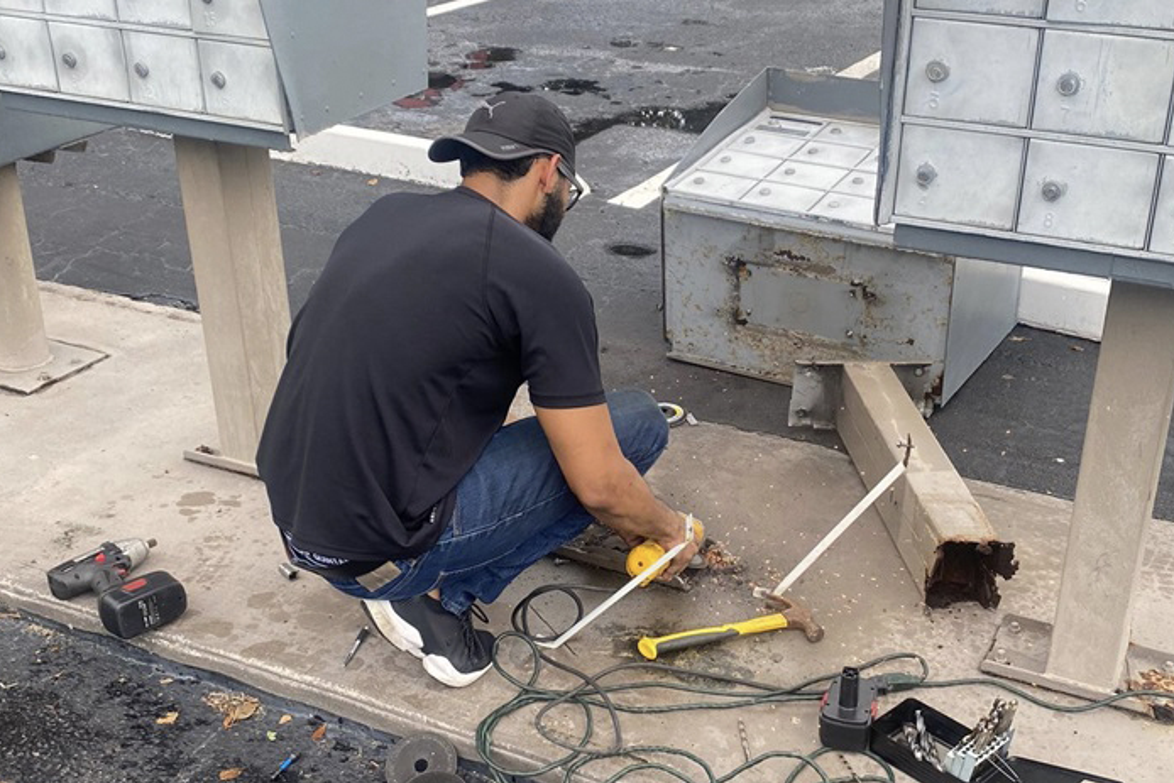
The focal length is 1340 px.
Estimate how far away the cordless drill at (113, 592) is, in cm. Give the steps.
Edge pixels: (50, 591), (156, 542)
Actual size ≈ 29.9 cm
Size in the image = √((156 - 50)² + (591 - 542)²) = 117 px
Depth = focal length × actual size / size in the image = 1340 × 29.9 / 117 = 342.4 cm
